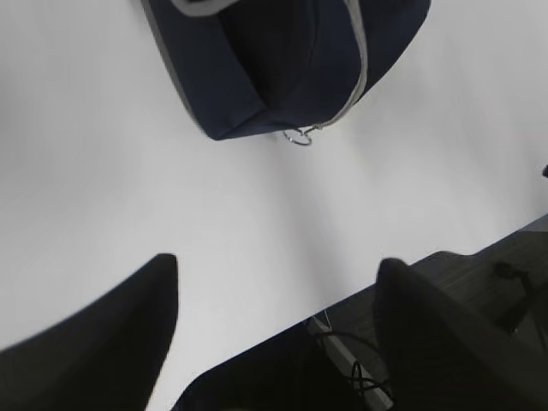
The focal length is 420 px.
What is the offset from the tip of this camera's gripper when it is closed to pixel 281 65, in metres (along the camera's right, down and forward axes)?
(0.003, -0.117, 0.167)

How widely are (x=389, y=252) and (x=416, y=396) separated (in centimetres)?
41.8

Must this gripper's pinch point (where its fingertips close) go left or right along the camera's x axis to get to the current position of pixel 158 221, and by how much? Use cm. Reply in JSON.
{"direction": "left", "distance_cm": 11.2}

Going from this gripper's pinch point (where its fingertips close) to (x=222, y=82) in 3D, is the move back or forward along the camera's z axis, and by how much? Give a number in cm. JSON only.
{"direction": "forward", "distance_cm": 22.7}

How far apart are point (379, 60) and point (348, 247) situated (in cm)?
23.2

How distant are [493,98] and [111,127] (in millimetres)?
493

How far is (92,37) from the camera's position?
0.400 m

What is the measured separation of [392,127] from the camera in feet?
1.695

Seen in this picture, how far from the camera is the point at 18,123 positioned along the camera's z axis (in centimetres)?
37.0

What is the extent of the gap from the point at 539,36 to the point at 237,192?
1.723ft

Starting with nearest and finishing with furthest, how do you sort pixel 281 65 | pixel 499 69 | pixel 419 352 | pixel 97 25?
pixel 419 352 → pixel 281 65 → pixel 97 25 → pixel 499 69

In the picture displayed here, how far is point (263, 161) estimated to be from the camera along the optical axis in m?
0.451

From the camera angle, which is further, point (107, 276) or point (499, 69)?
point (499, 69)

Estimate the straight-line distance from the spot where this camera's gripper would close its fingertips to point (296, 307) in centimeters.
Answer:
34.1

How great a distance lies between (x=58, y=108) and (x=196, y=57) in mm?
136

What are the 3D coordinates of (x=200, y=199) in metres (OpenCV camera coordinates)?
(-0.073, 0.008, 0.422)

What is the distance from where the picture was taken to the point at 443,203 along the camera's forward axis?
1.748ft

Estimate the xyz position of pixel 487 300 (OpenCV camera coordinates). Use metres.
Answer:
(0.829, 0.422, 1.648)

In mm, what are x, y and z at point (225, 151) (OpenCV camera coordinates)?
(-50, -42, 437)

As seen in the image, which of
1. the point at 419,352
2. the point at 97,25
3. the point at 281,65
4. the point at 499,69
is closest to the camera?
the point at 419,352

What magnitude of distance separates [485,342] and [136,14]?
431 millimetres

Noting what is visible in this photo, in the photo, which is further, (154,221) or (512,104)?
(512,104)

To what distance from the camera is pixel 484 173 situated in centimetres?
56.1

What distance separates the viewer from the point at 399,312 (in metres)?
0.102

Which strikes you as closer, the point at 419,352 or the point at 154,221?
the point at 419,352

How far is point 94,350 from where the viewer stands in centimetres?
6.9

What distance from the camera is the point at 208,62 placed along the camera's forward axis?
0.348 meters
